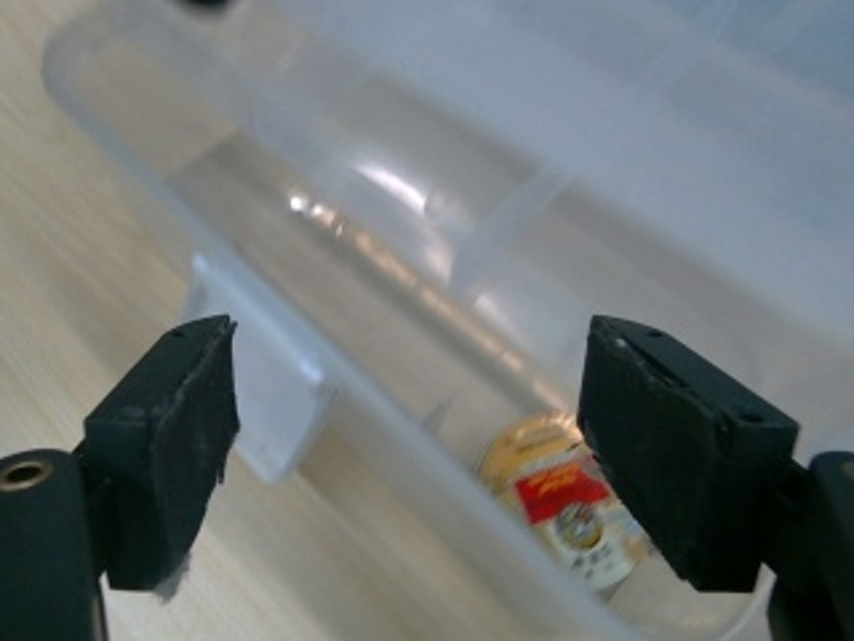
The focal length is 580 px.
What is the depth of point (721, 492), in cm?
7.0
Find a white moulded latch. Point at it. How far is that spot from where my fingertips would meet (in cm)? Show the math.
Where the fingertips would meet: at (405, 353), depth ≈ 11.2 cm
White moulded latch: at (284, 388), depth ≈ 18.6 cm
Forward = object depth − fingertip depth = 18.6 − 11.2 = 7.4 cm
Right of the fingertips ≈ -3.3 cm
Down from the fingertips ≈ 1.5 cm
Distance = √(forward² + right² + down²) = √(7.4² + (-3.3)² + 1.5²) = 8.2 cm
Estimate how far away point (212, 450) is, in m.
0.086
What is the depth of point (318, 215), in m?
0.323
